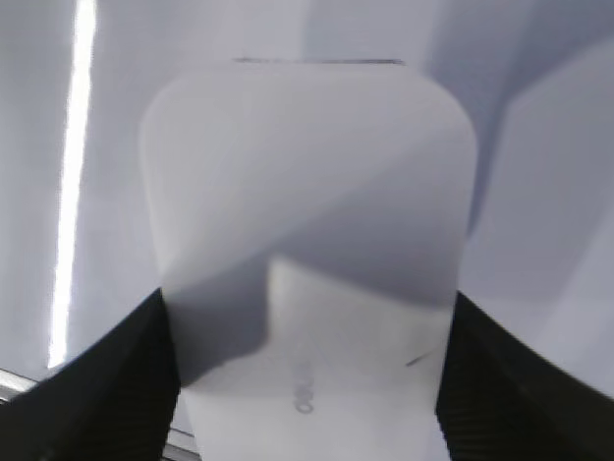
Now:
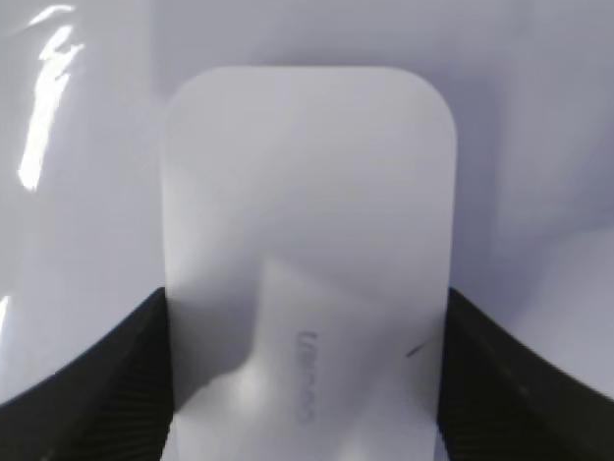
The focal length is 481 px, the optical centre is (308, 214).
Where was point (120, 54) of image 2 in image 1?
out of view
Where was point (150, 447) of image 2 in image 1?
on the gripper
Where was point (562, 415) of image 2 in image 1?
on the gripper
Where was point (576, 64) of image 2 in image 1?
out of view
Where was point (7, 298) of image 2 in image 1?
out of view
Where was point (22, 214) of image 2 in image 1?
out of view
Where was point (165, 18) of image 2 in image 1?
out of view
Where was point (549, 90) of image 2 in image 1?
out of view
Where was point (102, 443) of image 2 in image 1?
on the gripper
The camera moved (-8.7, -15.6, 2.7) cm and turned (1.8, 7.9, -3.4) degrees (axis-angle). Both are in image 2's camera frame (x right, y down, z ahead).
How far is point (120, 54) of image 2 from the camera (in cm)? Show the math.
Match in image 1: out of view, so can't triangulate
Depth ≈ 12.1 cm
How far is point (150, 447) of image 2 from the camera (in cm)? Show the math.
Match in image 1: it moves with the camera, so can't triangulate
Depth ≈ 9.4 cm
